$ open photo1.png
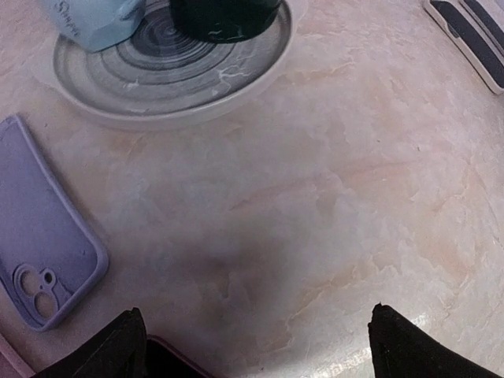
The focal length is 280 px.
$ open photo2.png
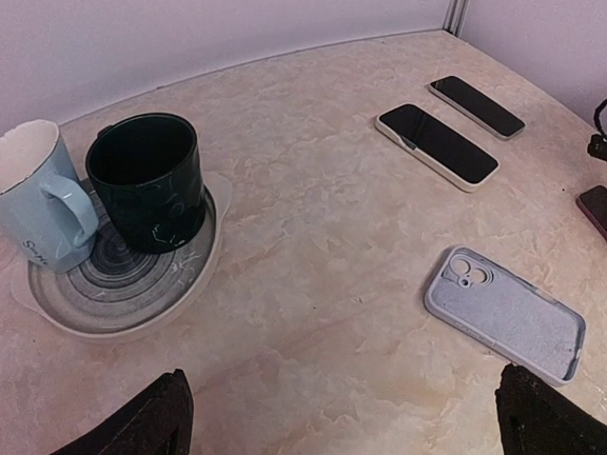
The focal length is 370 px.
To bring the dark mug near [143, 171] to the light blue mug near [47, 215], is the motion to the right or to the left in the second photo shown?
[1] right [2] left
2
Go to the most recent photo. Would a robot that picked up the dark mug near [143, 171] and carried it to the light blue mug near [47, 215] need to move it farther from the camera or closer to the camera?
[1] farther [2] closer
2
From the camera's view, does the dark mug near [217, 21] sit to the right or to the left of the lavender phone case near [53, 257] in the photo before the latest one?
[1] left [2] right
2
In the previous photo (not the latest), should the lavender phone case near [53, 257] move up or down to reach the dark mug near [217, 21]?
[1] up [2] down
1
